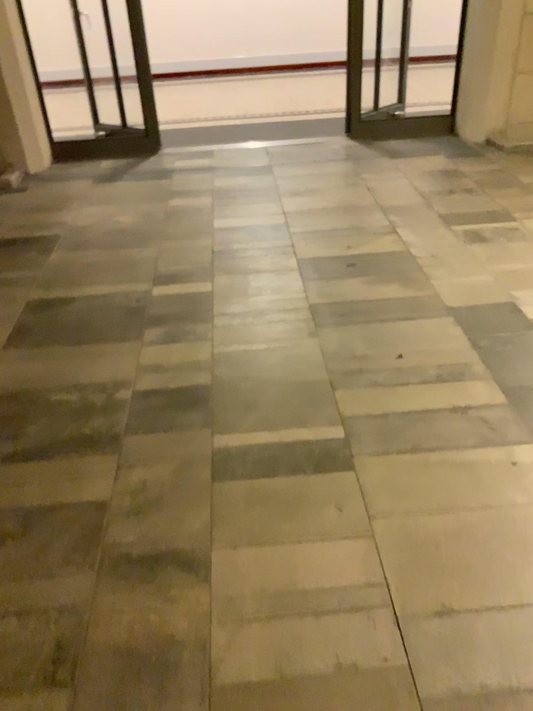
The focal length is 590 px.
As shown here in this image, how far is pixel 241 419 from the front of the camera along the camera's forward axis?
6.84 feet

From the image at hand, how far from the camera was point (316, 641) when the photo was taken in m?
1.40

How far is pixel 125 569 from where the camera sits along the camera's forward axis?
62.6 inches

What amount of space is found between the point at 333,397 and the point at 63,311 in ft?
4.63

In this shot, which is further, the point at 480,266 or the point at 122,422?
the point at 480,266

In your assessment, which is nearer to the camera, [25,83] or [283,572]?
[283,572]

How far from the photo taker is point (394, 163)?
15.0ft

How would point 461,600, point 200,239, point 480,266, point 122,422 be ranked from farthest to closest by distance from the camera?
point 200,239
point 480,266
point 122,422
point 461,600

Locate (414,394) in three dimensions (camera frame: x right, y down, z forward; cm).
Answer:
(54, 17, 216)

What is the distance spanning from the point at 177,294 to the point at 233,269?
0.36 meters

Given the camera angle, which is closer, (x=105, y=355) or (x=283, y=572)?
(x=283, y=572)

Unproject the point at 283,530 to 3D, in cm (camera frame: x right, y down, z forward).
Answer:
(5, 52, 168)

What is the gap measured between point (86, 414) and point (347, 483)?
0.97 m

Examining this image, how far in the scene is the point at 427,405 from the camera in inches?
83.0

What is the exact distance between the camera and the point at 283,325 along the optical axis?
2594 millimetres

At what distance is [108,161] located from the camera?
189 inches

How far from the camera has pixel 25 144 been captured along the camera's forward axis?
469cm

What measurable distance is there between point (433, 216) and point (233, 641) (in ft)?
9.41

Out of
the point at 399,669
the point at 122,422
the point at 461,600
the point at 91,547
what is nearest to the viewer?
the point at 399,669

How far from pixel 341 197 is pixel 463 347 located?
184 cm

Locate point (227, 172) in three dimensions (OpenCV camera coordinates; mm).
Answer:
(-286, -1333, 4512)

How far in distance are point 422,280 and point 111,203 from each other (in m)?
2.23

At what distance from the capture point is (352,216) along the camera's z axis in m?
3.62
